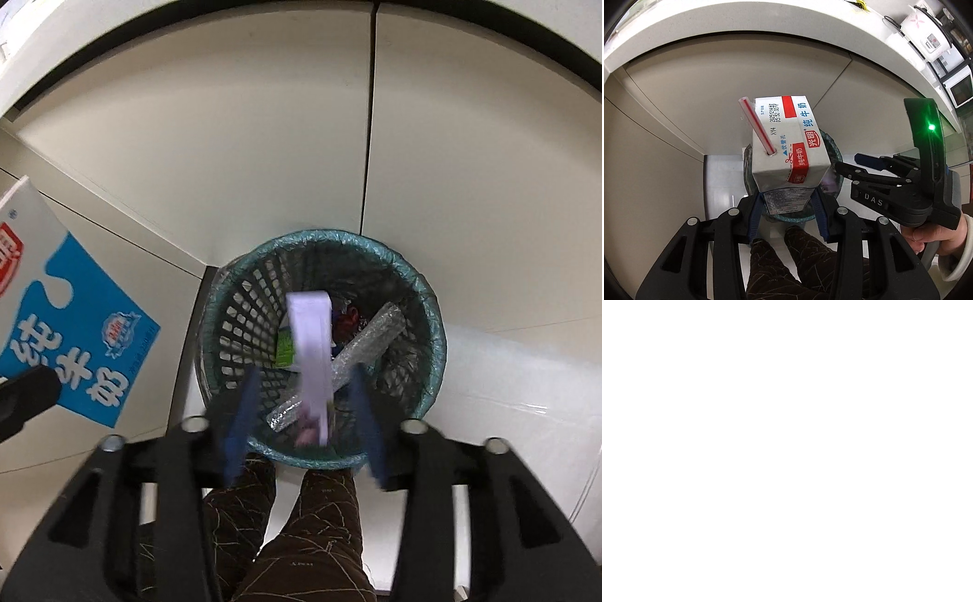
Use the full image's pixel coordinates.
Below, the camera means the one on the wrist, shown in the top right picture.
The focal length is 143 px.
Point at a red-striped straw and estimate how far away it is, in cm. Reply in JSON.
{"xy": [757, 126], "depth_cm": 6.7}
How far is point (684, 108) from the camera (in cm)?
25.5
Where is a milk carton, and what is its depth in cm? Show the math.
Location: (788, 143)
Endpoints: (752, 158), (824, 145)
Size in pixels = sqrt((824 - 752)^2 + (158 - 145)^2) = 73 px
Real size: about 4.1 cm
Distance = focal length * real size / size in pixels = 143 * 4.1 / 73 = 8.0 cm
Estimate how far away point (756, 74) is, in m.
0.203
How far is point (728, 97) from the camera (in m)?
0.253
